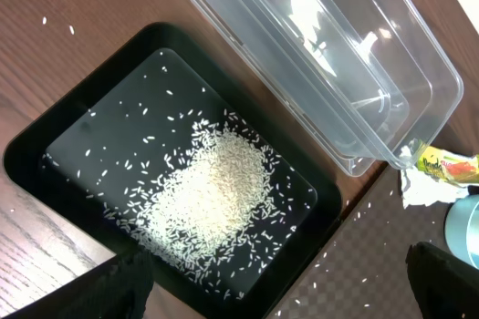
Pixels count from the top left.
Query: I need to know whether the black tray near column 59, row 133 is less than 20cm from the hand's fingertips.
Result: No.
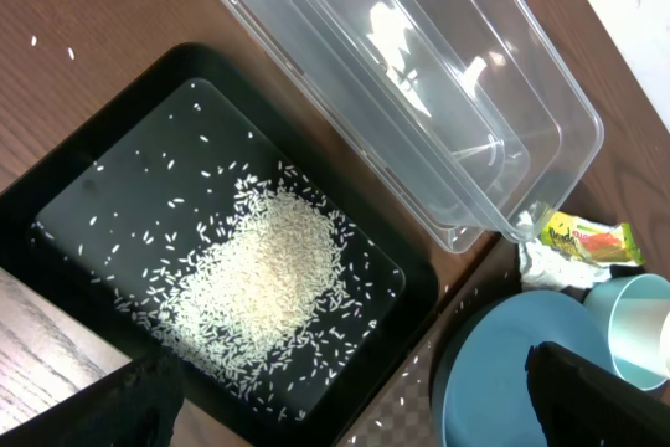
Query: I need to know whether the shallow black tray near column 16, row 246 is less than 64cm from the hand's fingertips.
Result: Yes.
